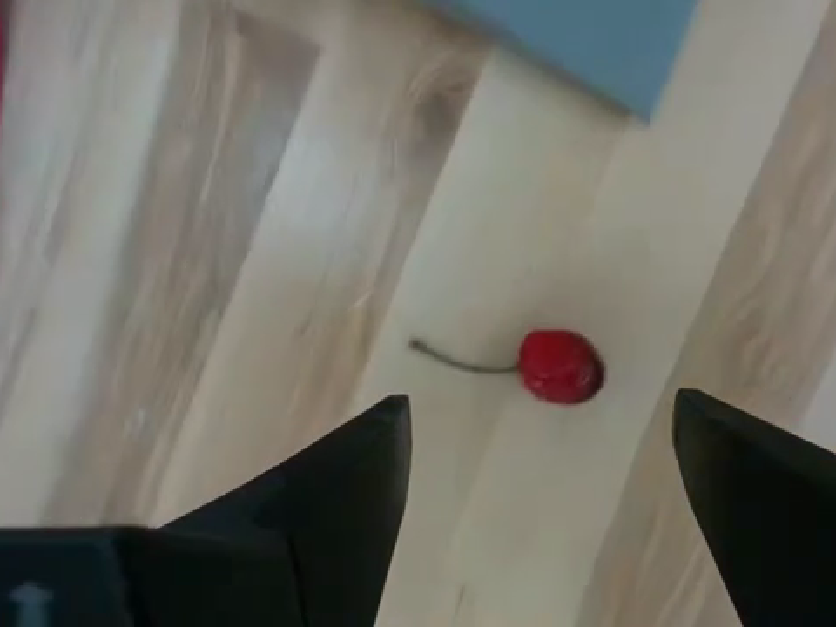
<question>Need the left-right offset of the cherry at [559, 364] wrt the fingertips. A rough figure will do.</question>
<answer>0.01 meters to the right</answer>
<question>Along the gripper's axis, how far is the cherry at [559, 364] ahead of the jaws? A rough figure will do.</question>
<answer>0.05 meters</answer>
